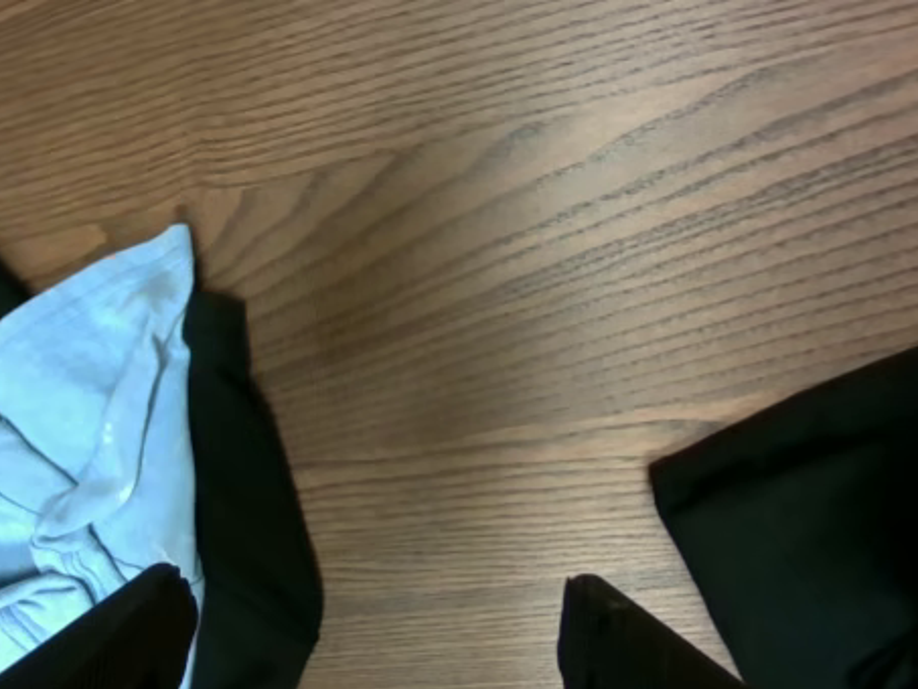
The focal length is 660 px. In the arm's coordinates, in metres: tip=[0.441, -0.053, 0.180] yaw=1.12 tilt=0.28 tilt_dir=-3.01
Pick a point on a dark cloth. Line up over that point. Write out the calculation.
Dark cloth: pixel (842, 513)
Spot straight below the gripper: (446, 350)
Gap right in the picture ≈ 0.160 m
Gap up in the picture ≈ -0.059 m
Picture right, in the arm's axes = (cos(yaw), sin(yaw)) = (cos(1.12), sin(1.12)) = (0.436, 0.900)
Picture up, in the arm's axes = (-sin(yaw), cos(yaw)) = (-0.900, 0.436)
Move = gap right * picture right + gap up * picture up = 0.160 * (0.436, 0.900) + (-0.059) * (-0.900, 0.436) = (0.123, 0.118) m
Goal = tip + move = (0.441, -0.053) + (0.123, 0.118) = (0.564, 0.065) m
Length of the move = sqrt(0.123^2 + 0.118^2) = 0.170 m
Lined up before the move (within 0.02 m)? 0.170 >= 0.02, so no
